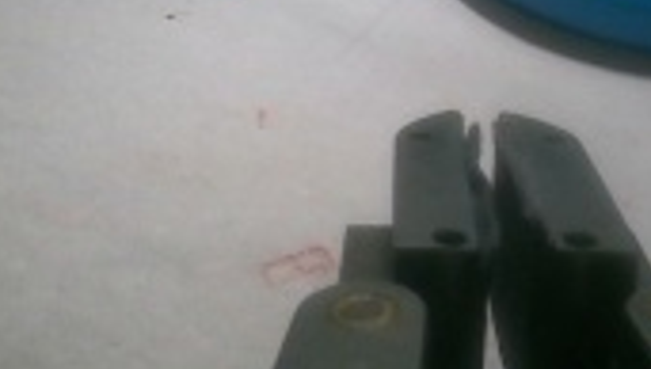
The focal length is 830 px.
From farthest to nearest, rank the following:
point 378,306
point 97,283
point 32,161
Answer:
point 32,161
point 97,283
point 378,306

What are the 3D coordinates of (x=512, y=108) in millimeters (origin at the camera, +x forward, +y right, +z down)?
(193, 44, -18)

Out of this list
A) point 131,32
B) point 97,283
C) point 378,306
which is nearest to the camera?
point 378,306

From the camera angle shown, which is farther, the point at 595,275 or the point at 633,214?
the point at 633,214

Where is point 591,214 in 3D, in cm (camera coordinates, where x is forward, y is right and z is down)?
(7.9, 2.6, 0.3)

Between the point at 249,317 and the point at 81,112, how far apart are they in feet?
0.243

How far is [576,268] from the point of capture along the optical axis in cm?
7.3

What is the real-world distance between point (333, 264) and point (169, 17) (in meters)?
0.098

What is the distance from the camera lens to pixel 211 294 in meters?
0.160

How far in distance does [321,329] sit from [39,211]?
0.124m

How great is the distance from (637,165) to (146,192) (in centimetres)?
10.6

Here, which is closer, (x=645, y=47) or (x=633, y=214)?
(x=633, y=214)

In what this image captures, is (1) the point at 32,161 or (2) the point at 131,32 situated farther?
(2) the point at 131,32

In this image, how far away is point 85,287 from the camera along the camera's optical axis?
163mm

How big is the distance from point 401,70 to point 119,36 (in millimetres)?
74

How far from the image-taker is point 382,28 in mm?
217

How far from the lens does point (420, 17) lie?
0.721 ft

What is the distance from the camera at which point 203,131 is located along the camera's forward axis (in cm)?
19.3

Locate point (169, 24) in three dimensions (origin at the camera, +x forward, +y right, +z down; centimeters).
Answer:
(22.3, -4.1, -4.2)

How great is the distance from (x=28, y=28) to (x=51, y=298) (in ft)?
0.304

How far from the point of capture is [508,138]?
0.096 metres

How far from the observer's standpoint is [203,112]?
0.649 feet

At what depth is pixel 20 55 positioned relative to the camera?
0.710 feet
